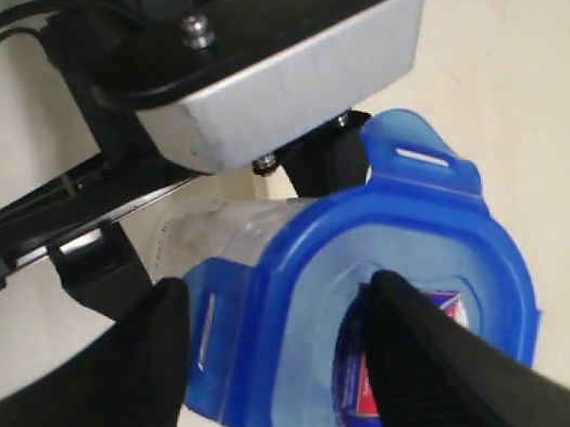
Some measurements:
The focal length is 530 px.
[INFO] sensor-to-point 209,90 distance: 94 mm
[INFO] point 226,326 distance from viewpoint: 115 mm
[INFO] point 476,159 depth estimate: 360 mm
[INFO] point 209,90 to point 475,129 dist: 301 mm
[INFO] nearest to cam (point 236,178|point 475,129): point 236,178
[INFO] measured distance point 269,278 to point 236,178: 184 mm
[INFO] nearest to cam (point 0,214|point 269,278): point 269,278
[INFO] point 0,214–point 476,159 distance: 296 mm
